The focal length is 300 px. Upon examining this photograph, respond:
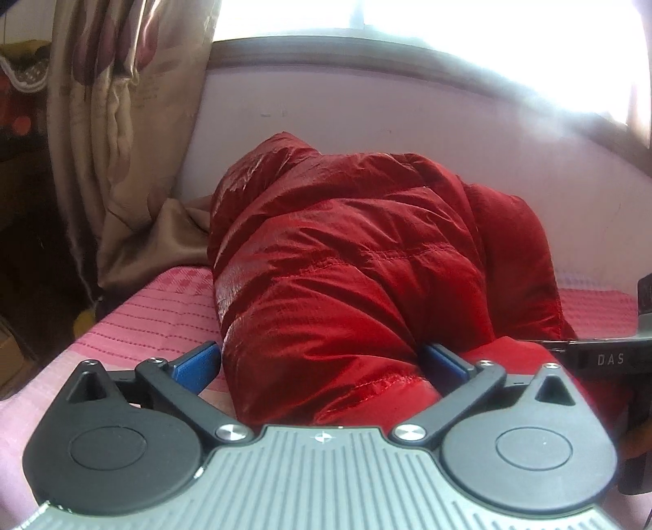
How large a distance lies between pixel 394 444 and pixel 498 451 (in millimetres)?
24

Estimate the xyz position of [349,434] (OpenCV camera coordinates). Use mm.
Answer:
(6, 35, 61)

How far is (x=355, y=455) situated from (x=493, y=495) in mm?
29

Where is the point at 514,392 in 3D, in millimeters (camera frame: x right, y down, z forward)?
(62, 38, 80)

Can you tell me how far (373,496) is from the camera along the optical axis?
42mm

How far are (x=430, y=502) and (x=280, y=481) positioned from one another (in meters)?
0.03

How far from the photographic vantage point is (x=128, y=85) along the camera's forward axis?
0.41 metres

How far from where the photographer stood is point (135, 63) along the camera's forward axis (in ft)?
1.28

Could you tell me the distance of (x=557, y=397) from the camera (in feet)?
0.23

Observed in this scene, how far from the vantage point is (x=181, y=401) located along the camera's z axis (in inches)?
2.78

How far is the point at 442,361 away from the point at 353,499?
0.278 feet

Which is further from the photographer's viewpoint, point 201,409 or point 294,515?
point 201,409

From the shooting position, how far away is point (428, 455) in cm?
5.2

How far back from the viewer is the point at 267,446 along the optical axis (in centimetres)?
5.6

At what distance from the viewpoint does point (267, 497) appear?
42 millimetres

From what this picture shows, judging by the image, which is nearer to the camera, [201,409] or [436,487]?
[436,487]
